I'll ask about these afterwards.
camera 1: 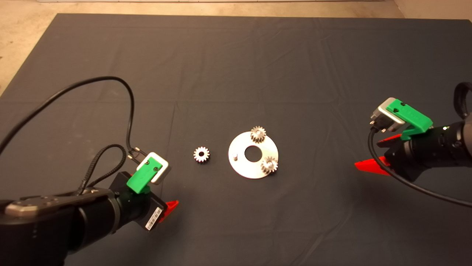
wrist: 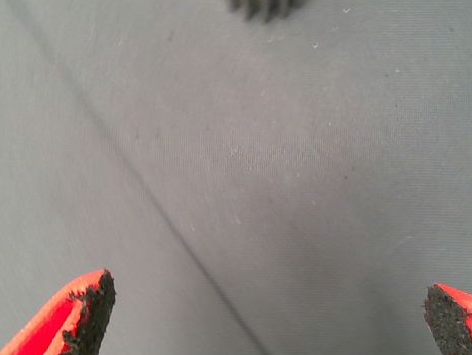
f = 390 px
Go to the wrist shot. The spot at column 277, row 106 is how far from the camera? 0.174 m.
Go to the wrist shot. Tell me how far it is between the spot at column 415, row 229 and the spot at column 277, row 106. 0.080 m.
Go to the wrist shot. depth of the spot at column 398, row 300 0.166 m.
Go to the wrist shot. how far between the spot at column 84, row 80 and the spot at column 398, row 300 0.170 m.
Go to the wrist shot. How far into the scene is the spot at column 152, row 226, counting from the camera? 0.175 m.
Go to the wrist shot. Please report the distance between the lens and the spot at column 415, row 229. 0.167 m.
